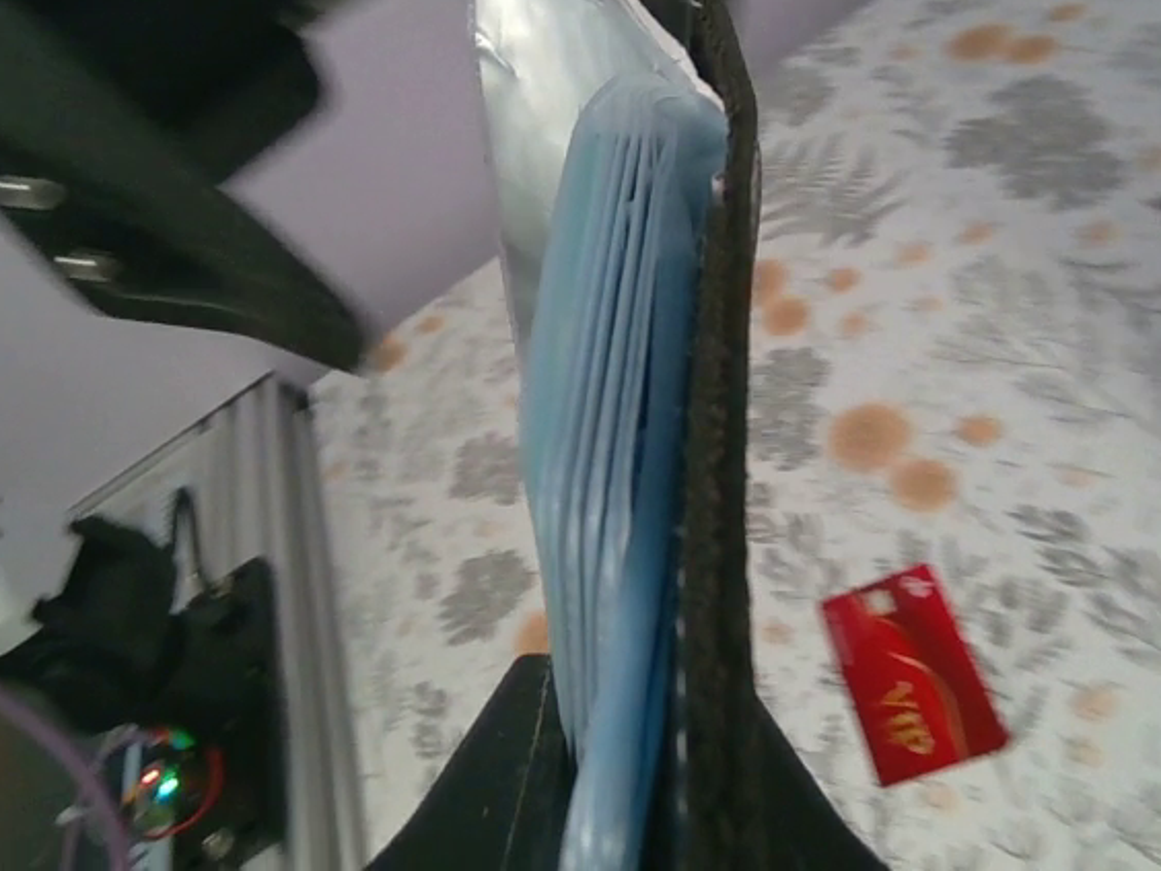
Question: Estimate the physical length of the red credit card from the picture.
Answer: approximately 8.0 centimetres

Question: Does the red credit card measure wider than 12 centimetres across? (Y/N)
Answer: N

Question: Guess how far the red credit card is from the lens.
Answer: approximately 35.5 centimetres

